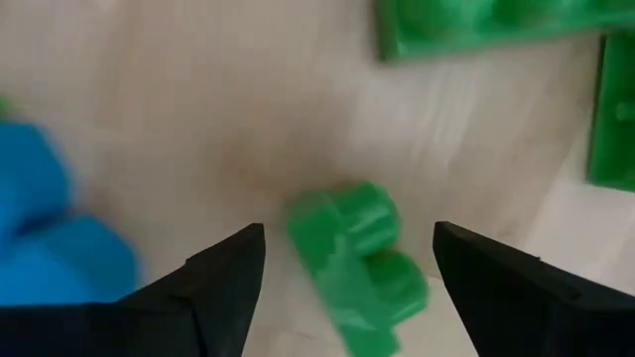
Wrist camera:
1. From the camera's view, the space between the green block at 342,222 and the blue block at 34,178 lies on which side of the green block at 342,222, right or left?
left
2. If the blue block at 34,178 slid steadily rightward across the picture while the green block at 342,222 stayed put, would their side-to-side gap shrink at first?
yes
